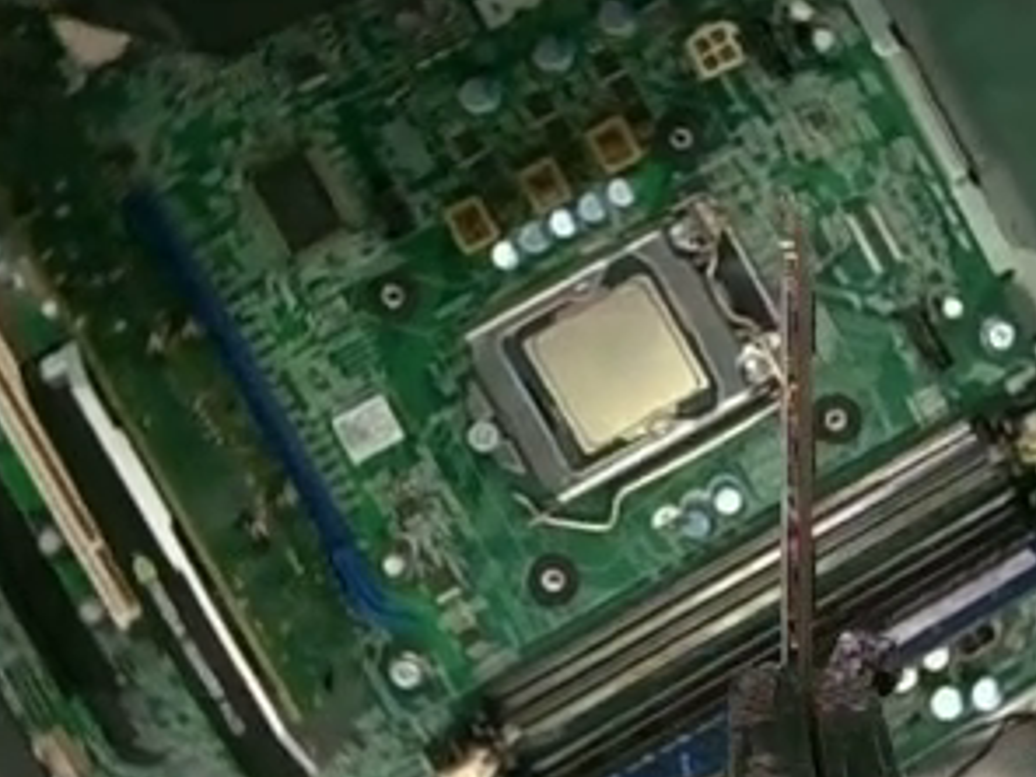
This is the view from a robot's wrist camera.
the CPU socket at column 610, row 376 grip opening (m): 0.066
